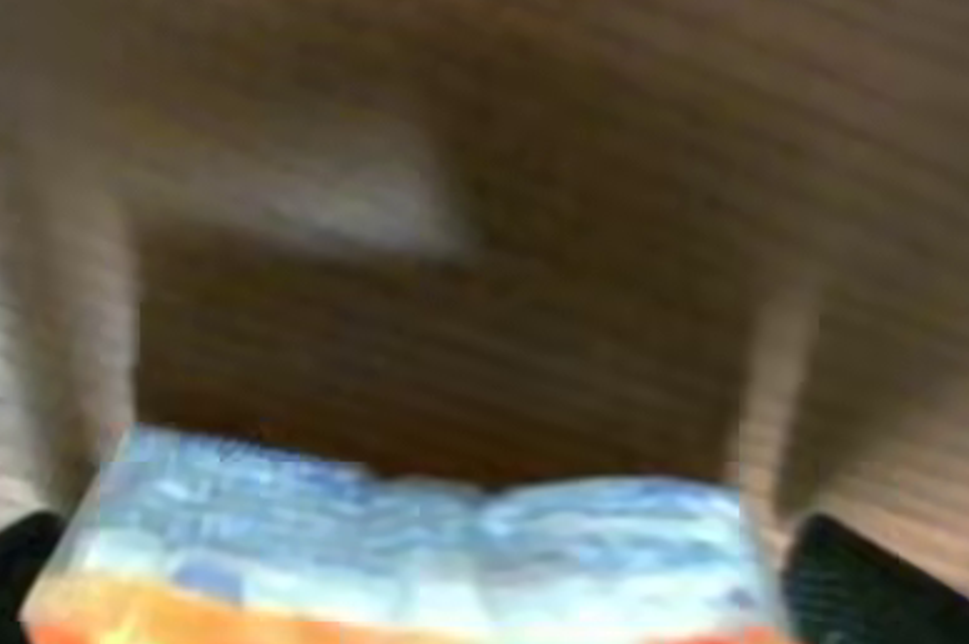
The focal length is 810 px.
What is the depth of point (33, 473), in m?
0.096
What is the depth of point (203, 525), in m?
0.079
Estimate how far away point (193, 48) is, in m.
0.077
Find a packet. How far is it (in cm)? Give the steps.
Pixel: (408, 597)
Opposite edges: (43, 572), (772, 572)
Size in the image = 772 - 43 = 729 px
Real size ~ 7.1 cm
Distance = focal length * real size / size in the image = 810 * 7.1 / 729 = 7.9 cm
